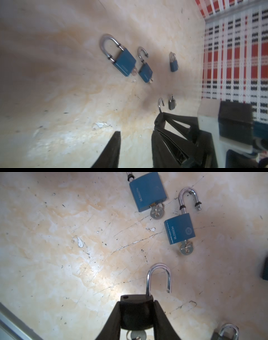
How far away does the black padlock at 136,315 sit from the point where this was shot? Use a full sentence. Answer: The distance from the camera to the black padlock at 136,315 comes out to 3.3 in.
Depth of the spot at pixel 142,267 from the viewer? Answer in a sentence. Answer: In this image, the depth of the spot at pixel 142,267 is roughly 5.9 in.
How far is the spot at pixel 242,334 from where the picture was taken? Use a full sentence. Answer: The distance from the camera to the spot at pixel 242,334 comes out to 5.9 in.
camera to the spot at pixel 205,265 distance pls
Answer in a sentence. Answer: From where the picture was taken, the spot at pixel 205,265 is about 5.9 in away.
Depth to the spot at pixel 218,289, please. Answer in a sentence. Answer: The spot at pixel 218,289 lies at roughly 5.9 in from the camera.
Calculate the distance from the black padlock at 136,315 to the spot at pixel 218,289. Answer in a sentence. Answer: The spot at pixel 218,289 lies at a distance from the black padlock at 136,315 of about 5.8 in.
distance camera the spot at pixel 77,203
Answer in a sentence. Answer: Along the camera's viewing axis, the spot at pixel 77,203 is 5.9 in out.
